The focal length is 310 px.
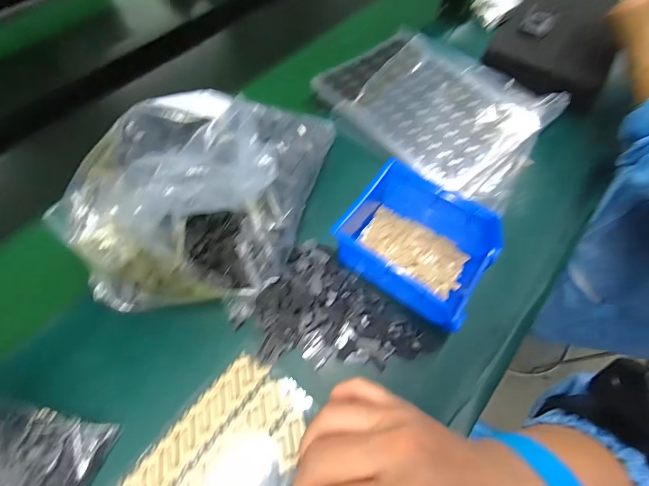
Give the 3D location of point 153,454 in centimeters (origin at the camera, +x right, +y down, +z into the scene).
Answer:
(-14.3, 17.7, 26.3)

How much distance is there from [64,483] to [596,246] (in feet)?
2.304

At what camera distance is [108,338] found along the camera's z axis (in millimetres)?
303

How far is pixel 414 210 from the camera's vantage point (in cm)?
35.8

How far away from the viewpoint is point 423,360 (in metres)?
0.299

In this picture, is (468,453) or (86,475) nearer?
(468,453)

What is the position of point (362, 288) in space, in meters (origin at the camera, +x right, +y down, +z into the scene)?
(0.039, 0.047, 0.322)

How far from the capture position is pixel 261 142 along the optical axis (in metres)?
0.295

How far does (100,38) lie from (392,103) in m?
0.631

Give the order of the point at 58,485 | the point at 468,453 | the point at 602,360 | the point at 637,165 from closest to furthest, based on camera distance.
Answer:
the point at 468,453, the point at 58,485, the point at 637,165, the point at 602,360

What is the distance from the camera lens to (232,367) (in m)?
0.293

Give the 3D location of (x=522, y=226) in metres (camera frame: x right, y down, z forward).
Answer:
(0.250, -0.021, 0.397)

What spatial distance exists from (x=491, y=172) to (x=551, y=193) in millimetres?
86

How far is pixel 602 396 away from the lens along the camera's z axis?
18.4 cm

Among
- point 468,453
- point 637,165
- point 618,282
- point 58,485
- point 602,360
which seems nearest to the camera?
point 468,453

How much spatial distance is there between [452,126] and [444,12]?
0.907 ft

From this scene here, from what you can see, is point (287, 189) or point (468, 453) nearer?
point (468, 453)

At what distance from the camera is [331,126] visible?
0.392 meters

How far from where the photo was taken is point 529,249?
1.223 feet

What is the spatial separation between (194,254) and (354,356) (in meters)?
0.179

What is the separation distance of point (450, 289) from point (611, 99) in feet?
1.030

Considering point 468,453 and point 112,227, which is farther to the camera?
point 112,227

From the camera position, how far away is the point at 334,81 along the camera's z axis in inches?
17.46
